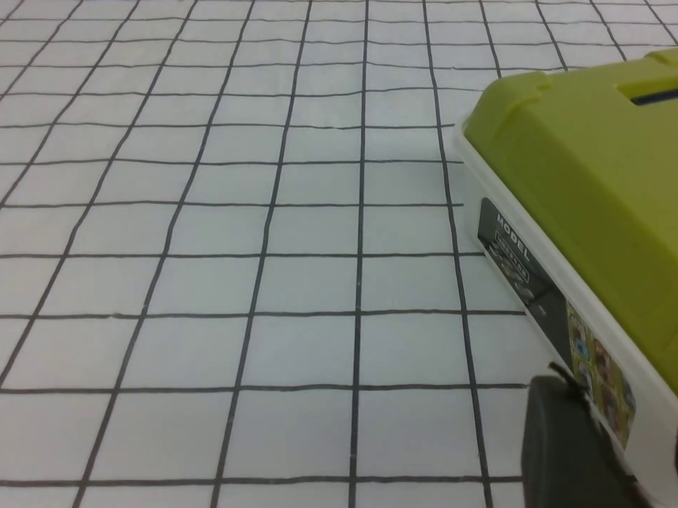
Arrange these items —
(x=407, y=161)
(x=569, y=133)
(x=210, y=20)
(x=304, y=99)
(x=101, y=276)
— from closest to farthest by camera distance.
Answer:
(x=569, y=133)
(x=101, y=276)
(x=407, y=161)
(x=304, y=99)
(x=210, y=20)

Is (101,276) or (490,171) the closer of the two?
(490,171)

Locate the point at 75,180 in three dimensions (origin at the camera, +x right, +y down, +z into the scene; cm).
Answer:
(-15.2, -4.3, 38.3)

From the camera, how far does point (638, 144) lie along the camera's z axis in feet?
0.755

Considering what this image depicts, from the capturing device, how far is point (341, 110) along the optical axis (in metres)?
0.437

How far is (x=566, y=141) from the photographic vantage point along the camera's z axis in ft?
0.767

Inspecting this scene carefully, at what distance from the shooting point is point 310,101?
1.461 ft

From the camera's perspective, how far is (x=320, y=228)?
34.6 cm

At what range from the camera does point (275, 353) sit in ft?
0.934

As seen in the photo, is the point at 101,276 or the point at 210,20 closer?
the point at 101,276

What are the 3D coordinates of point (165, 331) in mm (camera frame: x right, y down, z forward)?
(-79, 35, 296)

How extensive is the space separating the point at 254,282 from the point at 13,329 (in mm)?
109

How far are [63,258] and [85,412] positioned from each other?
9.9cm

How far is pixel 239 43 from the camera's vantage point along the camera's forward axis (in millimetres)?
514

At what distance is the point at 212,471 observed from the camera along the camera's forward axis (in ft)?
0.802

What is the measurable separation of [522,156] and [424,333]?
3.59 inches

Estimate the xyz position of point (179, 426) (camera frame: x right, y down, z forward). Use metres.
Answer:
(-0.063, 0.069, 0.259)

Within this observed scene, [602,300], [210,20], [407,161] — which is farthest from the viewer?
[210,20]

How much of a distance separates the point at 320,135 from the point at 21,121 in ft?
0.641

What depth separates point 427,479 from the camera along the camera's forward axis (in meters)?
0.239

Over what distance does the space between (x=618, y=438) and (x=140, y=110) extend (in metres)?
0.357

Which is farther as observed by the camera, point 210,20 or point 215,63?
point 210,20

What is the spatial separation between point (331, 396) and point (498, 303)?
95mm
